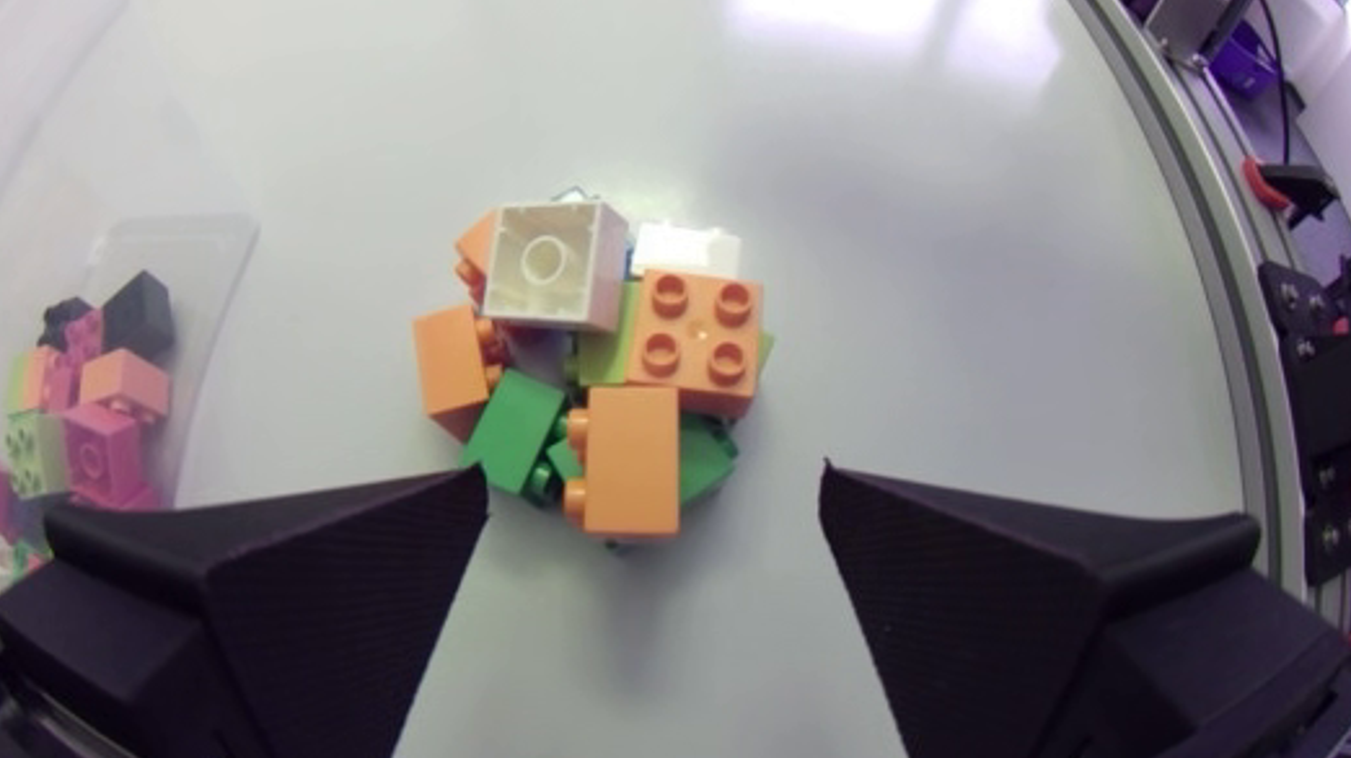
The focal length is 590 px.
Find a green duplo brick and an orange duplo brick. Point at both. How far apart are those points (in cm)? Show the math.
Green duplo brick: at (524, 410), depth: about 15.5 cm
Orange duplo brick: at (627, 433), depth: about 12.2 cm
Offset across the image: about 2.9 cm
Depth offset = 15.5 - 12.2 = 3.3 cm
Distance = sqrt(offset across the image^2 + depth offset^2) = sqrt(2.9^2 + 3.3^2) = 4.4 cm
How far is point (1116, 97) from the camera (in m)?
0.26
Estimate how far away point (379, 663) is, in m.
0.07
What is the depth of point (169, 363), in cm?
18.5
